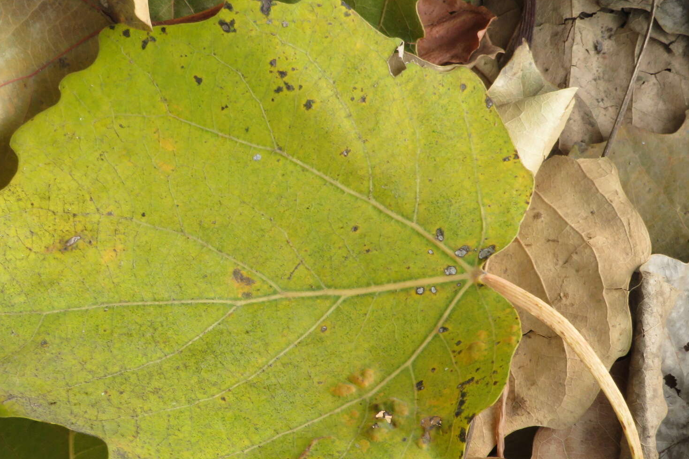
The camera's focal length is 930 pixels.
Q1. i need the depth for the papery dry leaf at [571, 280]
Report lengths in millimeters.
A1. 138 mm

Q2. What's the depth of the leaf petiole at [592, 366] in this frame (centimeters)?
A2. 12.5 cm

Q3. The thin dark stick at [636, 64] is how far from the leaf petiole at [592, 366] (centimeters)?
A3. 5.5 cm

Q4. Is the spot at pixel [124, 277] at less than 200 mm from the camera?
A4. Yep

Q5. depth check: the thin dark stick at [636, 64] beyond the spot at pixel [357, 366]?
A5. Yep

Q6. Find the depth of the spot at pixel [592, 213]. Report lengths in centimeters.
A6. 13.8 cm

